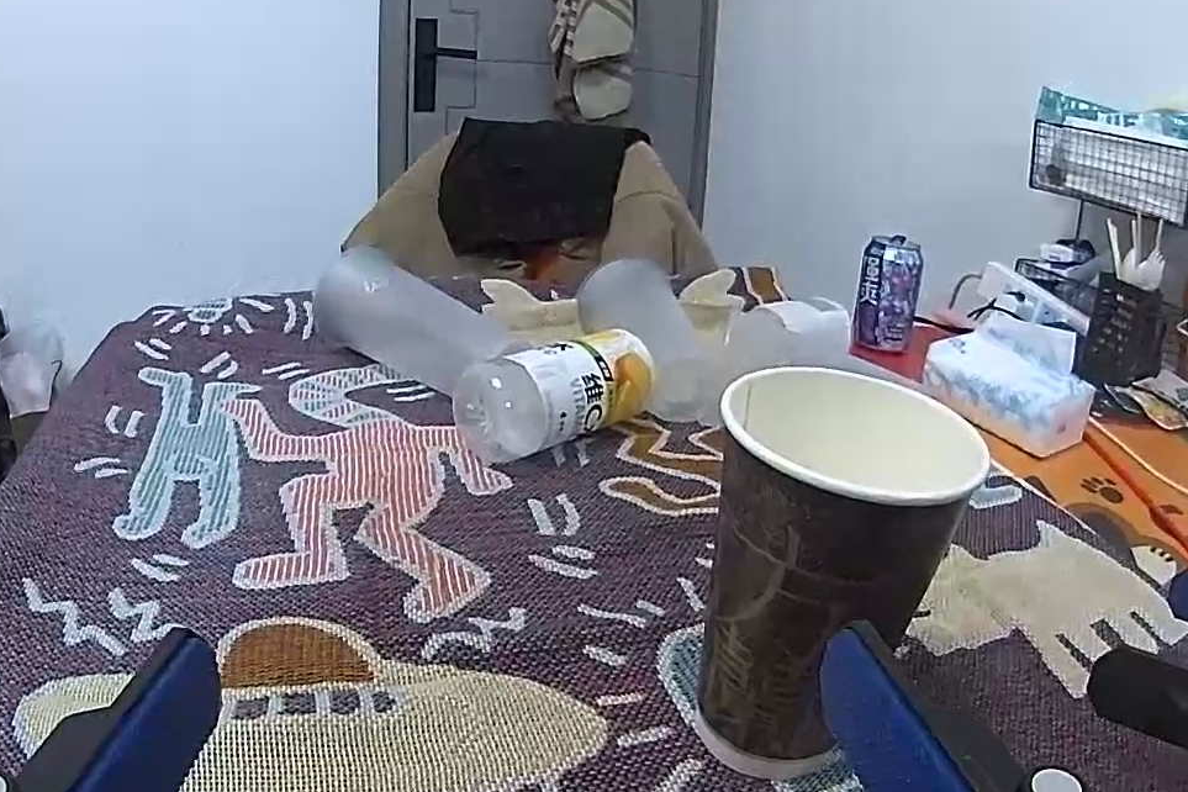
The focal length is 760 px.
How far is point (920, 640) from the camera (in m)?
0.312
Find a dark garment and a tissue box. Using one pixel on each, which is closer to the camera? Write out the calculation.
Dark garment: at (519, 184), depth ~ 115.6 cm
Tissue box: at (1034, 406), depth ~ 49.9 cm
Comparison: 49.9 < 115.6
Closer to the camera: tissue box
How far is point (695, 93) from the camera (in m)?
1.903
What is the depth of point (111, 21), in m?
1.452
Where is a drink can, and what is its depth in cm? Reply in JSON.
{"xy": [890, 267], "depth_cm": 67.9}
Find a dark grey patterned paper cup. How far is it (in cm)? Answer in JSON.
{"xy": [890, 450], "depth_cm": 23.9}
